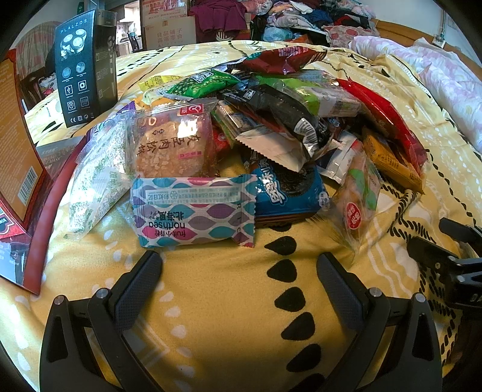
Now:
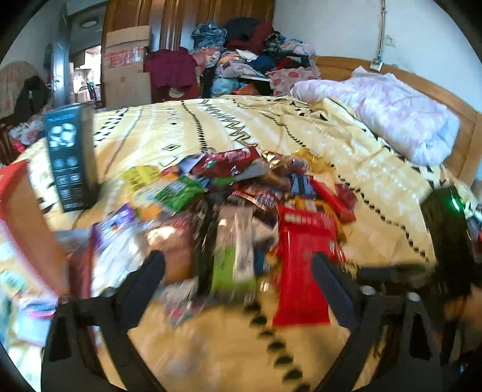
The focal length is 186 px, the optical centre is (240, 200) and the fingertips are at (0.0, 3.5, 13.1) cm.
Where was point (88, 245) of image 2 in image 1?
[73, 151]
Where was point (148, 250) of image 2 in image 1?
[137, 143]
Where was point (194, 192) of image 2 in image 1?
[223, 80]
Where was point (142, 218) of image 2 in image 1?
[143, 112]
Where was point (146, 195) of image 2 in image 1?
[160, 90]
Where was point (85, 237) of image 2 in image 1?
[75, 144]
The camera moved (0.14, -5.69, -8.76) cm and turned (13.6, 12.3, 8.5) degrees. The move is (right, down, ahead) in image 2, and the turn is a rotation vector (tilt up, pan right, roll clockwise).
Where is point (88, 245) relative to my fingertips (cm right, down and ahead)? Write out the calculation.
In image 1: (73, 151)
Lens distortion: too large to triangulate
Depth ≈ 18.5 cm
Right of the camera ≈ -20.8 cm
Down from the camera ≈ 6.1 cm
Offset = (right, down, depth) − fingertips = (-20.8, 6.1, 18.5) − (0.0, 3.5, 13.1) = (-20.8, 2.6, 5.4) cm
Between the fingers? no
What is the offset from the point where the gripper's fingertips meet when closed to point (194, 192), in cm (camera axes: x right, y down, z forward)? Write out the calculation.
In image 1: (223, 80)
Lens distortion: too large to triangulate
Depth ≈ 24.9 cm
Right of the camera ≈ -6.3 cm
Down from the camera ≈ -1.2 cm
Offset = (right, down, depth) − fingertips = (-6.3, -1.2, 24.9) − (0.0, 3.5, 13.1) = (-6.3, -4.7, 11.8) cm
Between the fingers? no
